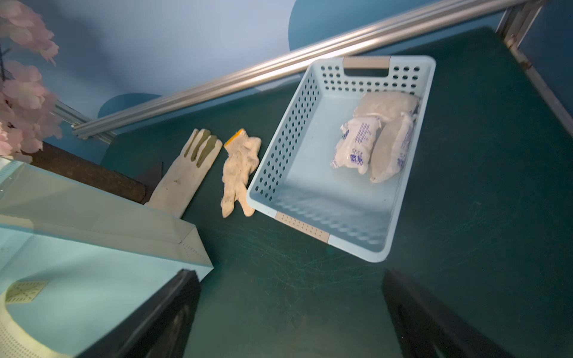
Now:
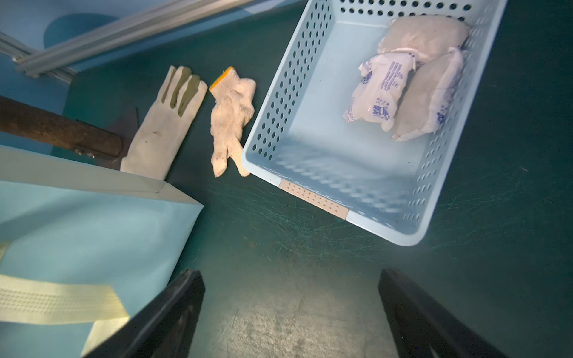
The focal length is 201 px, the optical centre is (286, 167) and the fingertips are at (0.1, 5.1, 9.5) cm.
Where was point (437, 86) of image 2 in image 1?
[395, 139]
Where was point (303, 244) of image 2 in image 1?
[298, 277]
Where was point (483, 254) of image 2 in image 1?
[456, 279]
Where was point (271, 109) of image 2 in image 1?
[271, 159]
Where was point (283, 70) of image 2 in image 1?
[281, 130]
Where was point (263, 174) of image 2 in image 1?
[262, 208]
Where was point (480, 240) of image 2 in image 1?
[452, 267]
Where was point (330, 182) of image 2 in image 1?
[321, 219]
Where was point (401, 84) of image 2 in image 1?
[371, 139]
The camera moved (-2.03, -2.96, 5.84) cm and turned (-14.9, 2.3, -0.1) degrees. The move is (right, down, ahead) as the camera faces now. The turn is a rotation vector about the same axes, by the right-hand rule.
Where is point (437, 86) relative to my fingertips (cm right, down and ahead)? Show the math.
Match in image 1: (395, 139)
Lens distortion: small
With the camera's turn undone = (395, 139) rotated by (14.9, -2.3, 0.1) degrees = (392, 84)
Shift in x = 392 - 437 = -45 px
Pixels from centre = 392 - 286 = 106 px
Depth = (focal length × move right - pixels from centre × move ahead) / shift = (201 × (-2.03) - 106 × 5.84) / (-45) = (-408.03 - 619.04) / (-45) = -1027.07 / (-45) = 22.8 cm
Right of the camera ≈ 17.1 cm
Down from the camera ≈ -8.6 cm
From the fingertips = (right, down, depth) - fingertips = (17.1, -8.6, 22.8) - (0.1, 5.1, 9.5) = (17.0, -13.7, 13.3) cm
Between the fingers? no
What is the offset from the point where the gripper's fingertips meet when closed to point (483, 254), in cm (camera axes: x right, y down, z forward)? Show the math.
Match in image 1: (456, 279)
Lens distortion: small
With the camera's turn undone = (456, 279) rotated by (14.9, -2.3, 0.1) degrees = (427, 216)
Shift in x = 427 - 483 = -56 px
Pixels from centre = 427 - 286 = 141 px
Depth = (focal length × move right - pixels from centre × move ahead) / shift = (201 × (-2.03) - 141 × 5.84) / (-56) = (-408.03 - 823.44) / (-56) = -1231.47 / (-56) = 22.0 cm
Right of the camera ≈ 21.6 cm
Down from the camera ≈ 8.9 cm
From the fingertips = (right, down, depth) - fingertips = (21.6, 8.9, 22.0) - (0.1, 5.1, 9.5) = (21.5, 3.8, 12.5) cm
Between the fingers? no
